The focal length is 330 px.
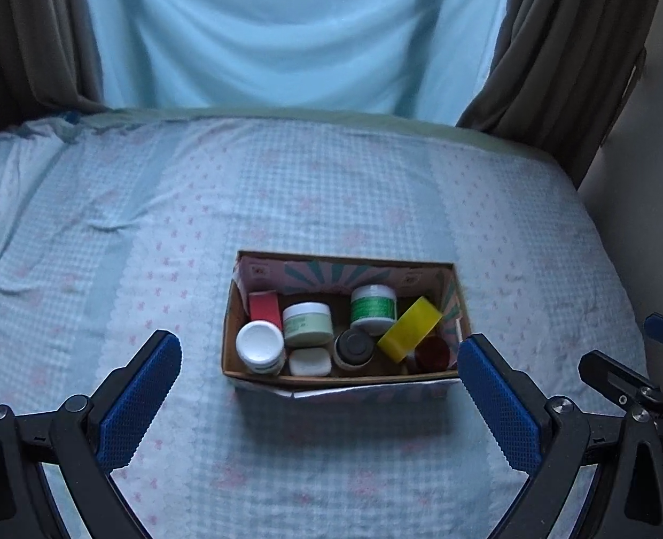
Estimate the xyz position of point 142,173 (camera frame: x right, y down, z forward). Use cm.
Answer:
(-44.8, -22.1, 66.7)

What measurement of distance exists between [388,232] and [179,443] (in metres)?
0.525

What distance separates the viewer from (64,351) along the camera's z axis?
426 millimetres

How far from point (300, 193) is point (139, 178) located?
1.273 ft

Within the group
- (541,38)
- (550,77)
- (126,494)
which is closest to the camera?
(126,494)

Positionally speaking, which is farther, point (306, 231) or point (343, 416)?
point (306, 231)

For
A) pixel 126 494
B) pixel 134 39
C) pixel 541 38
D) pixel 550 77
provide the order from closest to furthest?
pixel 126 494 < pixel 541 38 < pixel 550 77 < pixel 134 39

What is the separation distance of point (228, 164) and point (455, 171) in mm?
555

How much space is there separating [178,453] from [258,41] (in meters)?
1.028

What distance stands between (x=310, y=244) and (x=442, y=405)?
367 mm

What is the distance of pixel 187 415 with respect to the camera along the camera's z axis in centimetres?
41.8

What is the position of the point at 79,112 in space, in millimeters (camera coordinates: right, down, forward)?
(-823, -498, 750)

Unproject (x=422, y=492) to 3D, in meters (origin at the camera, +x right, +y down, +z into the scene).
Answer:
(0.140, 0.340, 0.404)

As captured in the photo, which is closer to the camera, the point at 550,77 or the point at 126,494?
the point at 126,494

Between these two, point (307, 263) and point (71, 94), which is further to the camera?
point (71, 94)

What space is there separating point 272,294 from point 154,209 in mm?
342

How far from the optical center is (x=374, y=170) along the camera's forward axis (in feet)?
2.395

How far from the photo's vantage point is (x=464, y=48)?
0.793 meters

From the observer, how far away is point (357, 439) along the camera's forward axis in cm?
44.9

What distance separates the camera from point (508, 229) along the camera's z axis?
0.698 m

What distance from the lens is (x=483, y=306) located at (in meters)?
0.584

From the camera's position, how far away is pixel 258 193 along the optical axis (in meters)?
0.657

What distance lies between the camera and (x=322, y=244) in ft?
1.988
